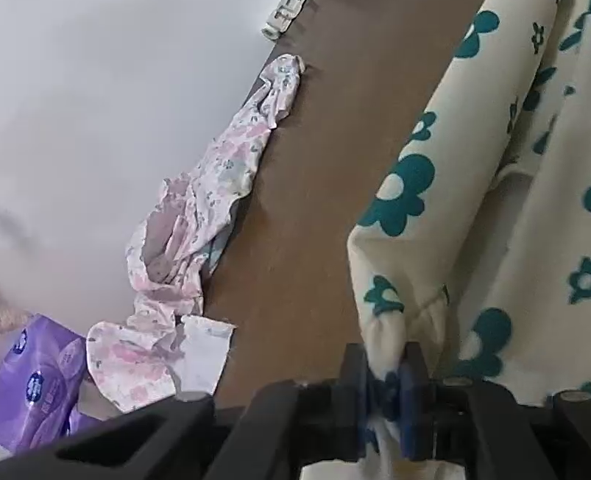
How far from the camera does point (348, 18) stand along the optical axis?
505 millimetres

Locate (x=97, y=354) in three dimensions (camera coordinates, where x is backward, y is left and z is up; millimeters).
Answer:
(-444, 172, -97)

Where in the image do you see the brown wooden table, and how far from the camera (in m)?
(382, 108), 0.341 m

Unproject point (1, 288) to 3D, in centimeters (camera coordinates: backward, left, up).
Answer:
(-64.6, 39.0, -6.3)

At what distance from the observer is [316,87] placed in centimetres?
48.0

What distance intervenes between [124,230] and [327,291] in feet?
1.559

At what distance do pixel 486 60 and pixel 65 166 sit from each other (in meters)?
0.612

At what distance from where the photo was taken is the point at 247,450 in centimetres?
8.1

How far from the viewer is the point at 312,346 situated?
0.949 feet

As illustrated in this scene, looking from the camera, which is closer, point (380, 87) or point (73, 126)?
point (380, 87)

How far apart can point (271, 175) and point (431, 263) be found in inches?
12.44

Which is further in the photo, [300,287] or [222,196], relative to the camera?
[222,196]

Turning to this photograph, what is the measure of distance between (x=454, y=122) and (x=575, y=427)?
0.410 ft

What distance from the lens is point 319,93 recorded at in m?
0.466

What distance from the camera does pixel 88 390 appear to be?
520 millimetres

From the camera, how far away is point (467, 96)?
0.596ft

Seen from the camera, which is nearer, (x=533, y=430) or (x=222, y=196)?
(x=533, y=430)

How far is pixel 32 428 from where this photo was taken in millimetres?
440
